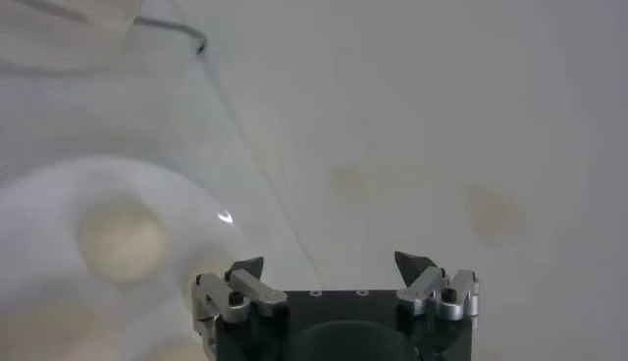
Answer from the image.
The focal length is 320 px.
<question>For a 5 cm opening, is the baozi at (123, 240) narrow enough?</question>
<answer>No.</answer>
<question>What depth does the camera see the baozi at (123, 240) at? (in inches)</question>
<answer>13.5 in.</answer>
